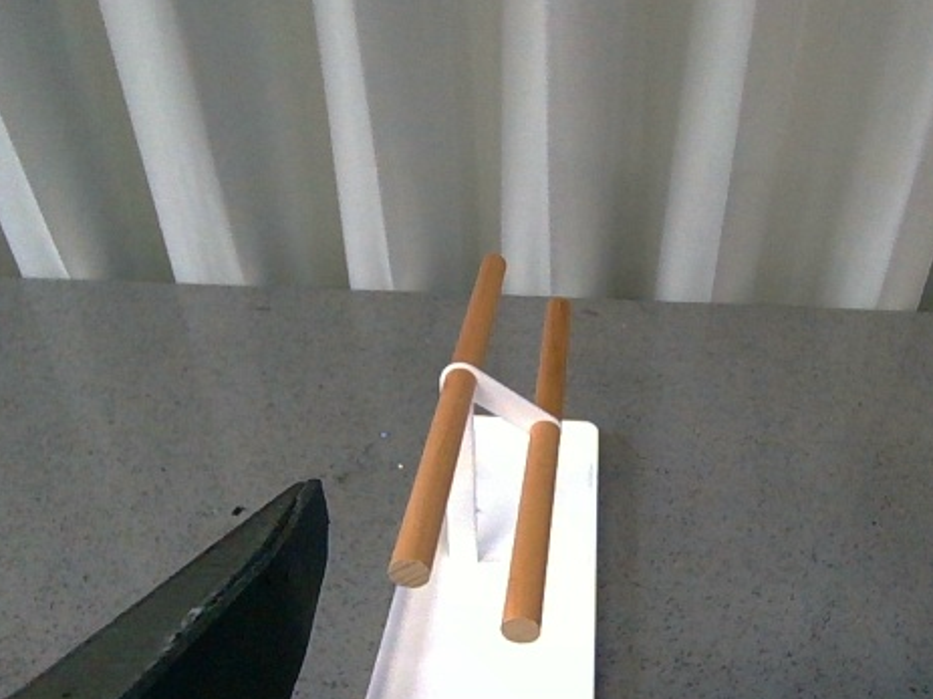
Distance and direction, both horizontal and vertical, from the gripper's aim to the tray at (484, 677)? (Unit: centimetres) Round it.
5 centimetres left, then 26 centimetres down.

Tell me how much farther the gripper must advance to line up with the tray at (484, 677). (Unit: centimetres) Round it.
18 centimetres.

